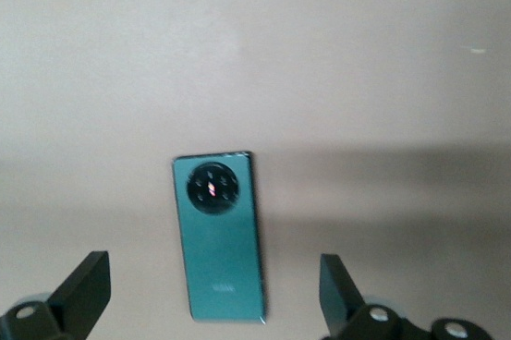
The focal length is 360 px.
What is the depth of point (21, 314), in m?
0.104
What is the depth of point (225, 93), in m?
0.314
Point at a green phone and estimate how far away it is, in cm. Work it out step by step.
Position in the image: (219, 248)
Opposite edges: (211, 154), (227, 321)
Size in the image = √((227 − 211)² + (321 − 154)²) = 168 px
True size ≈ 15.6 cm
Distance = focal length × true size / size in the image = 360 × 15.6 / 168 = 33.4 cm
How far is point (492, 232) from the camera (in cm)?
29.1
